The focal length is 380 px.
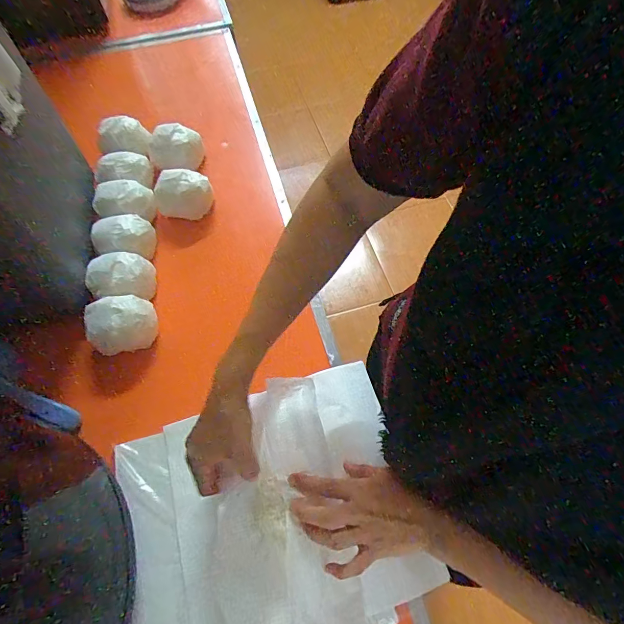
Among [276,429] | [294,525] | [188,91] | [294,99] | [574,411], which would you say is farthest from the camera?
[188,91]

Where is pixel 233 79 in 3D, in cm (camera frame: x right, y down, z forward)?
(-22.7, -67.0, 110.9)

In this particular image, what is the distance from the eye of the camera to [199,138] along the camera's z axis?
2.169ft

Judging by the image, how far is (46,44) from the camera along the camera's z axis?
0.842m

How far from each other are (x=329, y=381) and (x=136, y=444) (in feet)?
0.820

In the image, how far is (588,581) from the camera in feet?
0.875

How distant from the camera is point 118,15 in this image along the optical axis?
94.2cm

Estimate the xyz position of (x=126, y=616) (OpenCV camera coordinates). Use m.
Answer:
(-0.189, 0.310, 0.392)

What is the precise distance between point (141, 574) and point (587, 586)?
16.07 inches

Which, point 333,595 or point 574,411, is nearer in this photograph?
point 574,411

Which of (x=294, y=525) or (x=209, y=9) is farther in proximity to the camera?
(x=209, y=9)

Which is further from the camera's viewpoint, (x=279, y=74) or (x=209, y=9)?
(x=209, y=9)

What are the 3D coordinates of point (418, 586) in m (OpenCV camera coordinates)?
(0.107, 0.274, 0.383)

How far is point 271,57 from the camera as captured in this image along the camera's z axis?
1.875ft

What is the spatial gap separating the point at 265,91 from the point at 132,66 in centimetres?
55.6

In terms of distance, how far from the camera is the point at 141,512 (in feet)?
1.427

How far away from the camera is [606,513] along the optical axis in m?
0.283

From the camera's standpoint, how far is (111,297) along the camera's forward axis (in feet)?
1.660

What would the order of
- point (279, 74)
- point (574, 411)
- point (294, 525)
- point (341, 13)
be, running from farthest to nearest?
point (279, 74) > point (341, 13) > point (294, 525) > point (574, 411)

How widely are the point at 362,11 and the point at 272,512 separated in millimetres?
663

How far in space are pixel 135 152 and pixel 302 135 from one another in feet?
0.983

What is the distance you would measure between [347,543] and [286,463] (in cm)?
9.6

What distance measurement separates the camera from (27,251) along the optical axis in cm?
51.2
